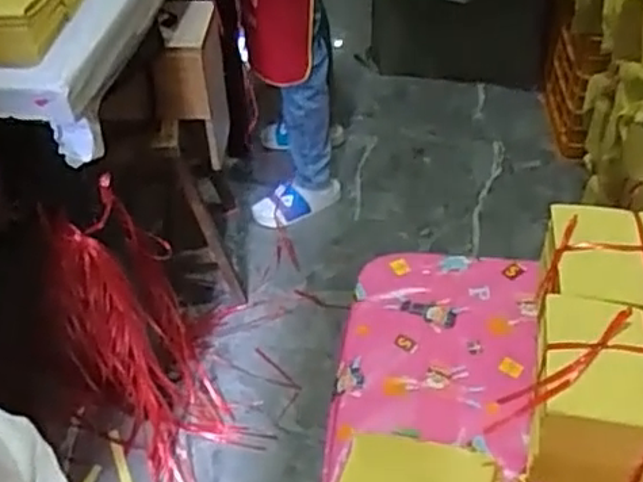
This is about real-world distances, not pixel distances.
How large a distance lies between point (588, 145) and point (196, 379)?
1064 mm

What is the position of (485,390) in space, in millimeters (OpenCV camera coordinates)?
(159, 143, 755)

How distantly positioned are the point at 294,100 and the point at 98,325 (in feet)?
2.37

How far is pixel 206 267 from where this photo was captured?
1818 millimetres

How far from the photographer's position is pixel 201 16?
1518 mm

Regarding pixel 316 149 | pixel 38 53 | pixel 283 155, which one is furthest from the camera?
pixel 283 155

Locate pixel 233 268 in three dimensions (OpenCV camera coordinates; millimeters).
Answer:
(-207, 63, 1844)

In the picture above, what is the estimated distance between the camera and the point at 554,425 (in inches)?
24.01

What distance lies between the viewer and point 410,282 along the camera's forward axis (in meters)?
0.85

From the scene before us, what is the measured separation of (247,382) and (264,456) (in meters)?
0.17

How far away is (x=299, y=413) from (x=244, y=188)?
710 millimetres

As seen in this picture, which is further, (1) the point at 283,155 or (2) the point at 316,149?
(1) the point at 283,155

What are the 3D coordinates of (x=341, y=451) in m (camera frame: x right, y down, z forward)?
(0.019, 0.190, 0.715)

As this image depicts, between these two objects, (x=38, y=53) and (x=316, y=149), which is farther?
(x=316, y=149)

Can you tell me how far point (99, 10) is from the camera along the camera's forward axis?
135.6 cm

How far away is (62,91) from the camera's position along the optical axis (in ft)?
3.48

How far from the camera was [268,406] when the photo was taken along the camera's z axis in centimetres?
161.5

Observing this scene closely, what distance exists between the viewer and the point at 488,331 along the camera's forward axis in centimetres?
80.6

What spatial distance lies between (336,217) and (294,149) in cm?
23.3

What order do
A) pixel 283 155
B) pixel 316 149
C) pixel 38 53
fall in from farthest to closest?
pixel 283 155
pixel 316 149
pixel 38 53

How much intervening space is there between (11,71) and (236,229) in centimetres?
92.4

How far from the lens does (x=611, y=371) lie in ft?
1.99
